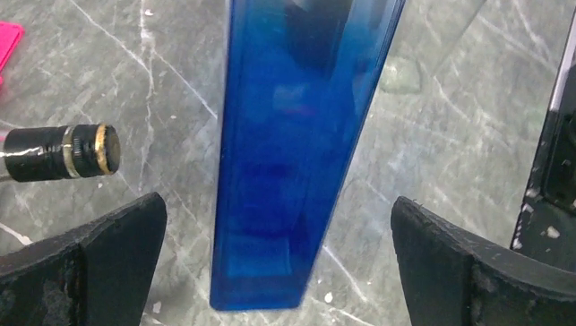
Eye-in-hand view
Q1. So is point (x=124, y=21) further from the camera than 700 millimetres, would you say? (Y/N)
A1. N

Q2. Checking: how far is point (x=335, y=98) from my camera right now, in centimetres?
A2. about 16.9 centimetres

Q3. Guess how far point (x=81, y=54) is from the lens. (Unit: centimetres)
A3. about 40.6 centimetres

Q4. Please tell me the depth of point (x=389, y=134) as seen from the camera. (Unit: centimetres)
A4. about 40.1 centimetres

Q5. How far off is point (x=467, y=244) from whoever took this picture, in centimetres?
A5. about 9.7 centimetres

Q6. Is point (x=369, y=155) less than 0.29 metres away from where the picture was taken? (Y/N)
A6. N

